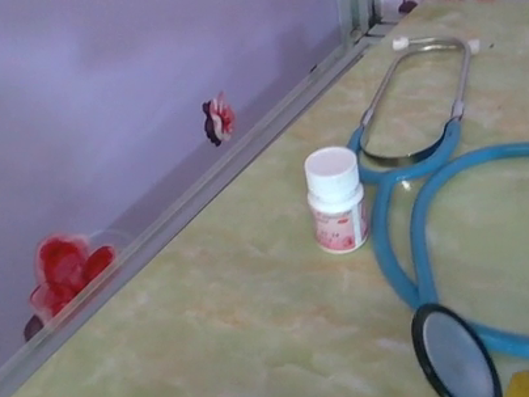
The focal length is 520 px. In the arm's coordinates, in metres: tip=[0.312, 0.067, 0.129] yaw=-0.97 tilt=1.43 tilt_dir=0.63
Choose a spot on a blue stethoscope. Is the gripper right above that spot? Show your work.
Blue stethoscope: at (457, 364)
Where the gripper would land: below the picture
Offset right in the picture ≈ 0.062 m
Offset up in the picture ≈ 0.061 m
Picture right, in the arm's axes = (cos(yaw), sin(yaw)) = (cos(-0.97), sin(-0.97)) = (0.565, -0.825)
Picture up, in the arm's axes = (-sin(yaw), cos(yaw)) = (0.825, 0.565)
Move = offset right × picture right + offset up × picture up = 0.062 × (0.565, -0.825) + 0.061 × (0.825, 0.565) = (0.085, -0.017) m
Target = tip + move = (0.312, 0.067) + (0.085, -0.017) = (0.397, 0.050) m
Length of the move = √(0.085² + (-0.017)²) = 0.087 m
Lined up (within 0.02 m)? 0.087 ≥ 0.02, so no
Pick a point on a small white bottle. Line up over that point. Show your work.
Small white bottle: at (334, 201)
Where the gripper would land: below the picture
Offset right in the picture ≈ 0.028 m
Offset up in the picture ≈ 0.143 m
Picture right, in the arm's axes = (cos(yaw), sin(yaw)) = (cos(-0.97), sin(-0.97)) = (0.565, -0.825)
Picture up, in the arm's axes = (-sin(yaw), cos(yaw)) = (0.825, 0.565)
Move = offset right × picture right + offset up × picture up = 0.028 × (0.565, -0.825) + 0.143 × (0.825, 0.565) = (0.134, 0.058) m
Target = tip + move = (0.312, 0.067) + (0.134, 0.058) = (0.446, 0.125) m
Length of the move = √(0.134² + 0.058²) = 0.146 m
Lined up to begin with (within 0.02 m)? 0.146 ≥ 0.02, so no
